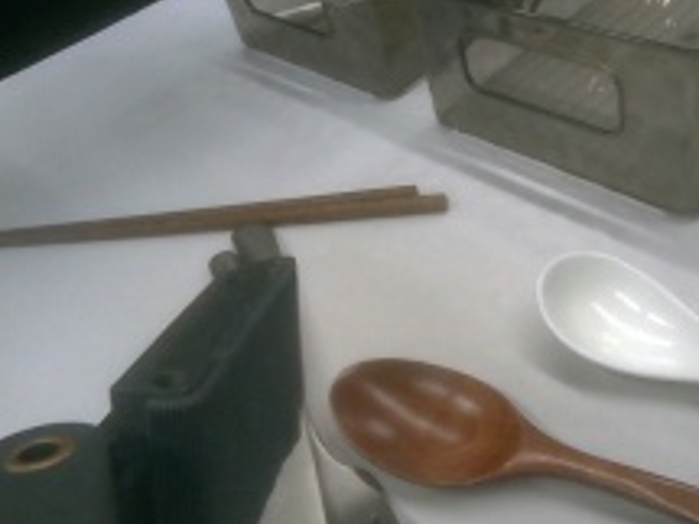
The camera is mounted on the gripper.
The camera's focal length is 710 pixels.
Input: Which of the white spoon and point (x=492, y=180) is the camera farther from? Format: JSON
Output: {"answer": "point (x=492, y=180)"}
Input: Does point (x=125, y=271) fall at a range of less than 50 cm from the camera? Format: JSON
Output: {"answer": true}
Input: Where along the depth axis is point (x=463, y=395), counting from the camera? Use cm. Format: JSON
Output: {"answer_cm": 22.1}
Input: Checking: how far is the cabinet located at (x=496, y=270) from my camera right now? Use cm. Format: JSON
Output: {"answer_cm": null}
